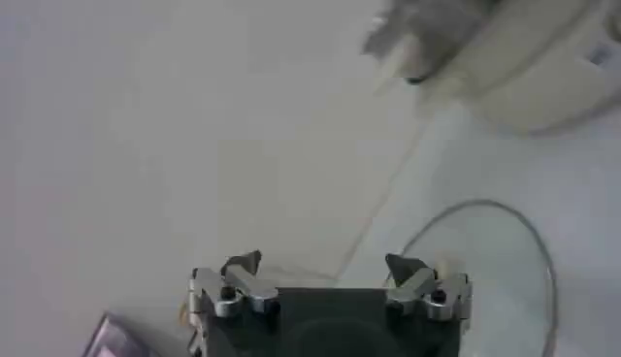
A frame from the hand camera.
Q: 30 cm: is pixel (456, 170) farther than that from the camera?
A: yes
Q: Pixel (493, 308) nearer to the lens than pixel (228, 192)?
A: yes
Q: For the log: distance between pixel (70, 239) and pixel (228, 192) (cm)? Round it. Number only.
A: 40
Q: Give the depth of pixel (356, 208) relative to the camera. Use cm. Round it. Number only.
A: 73
Q: depth of pixel (70, 239)
Use cm. Round it. Number only.
A: 76
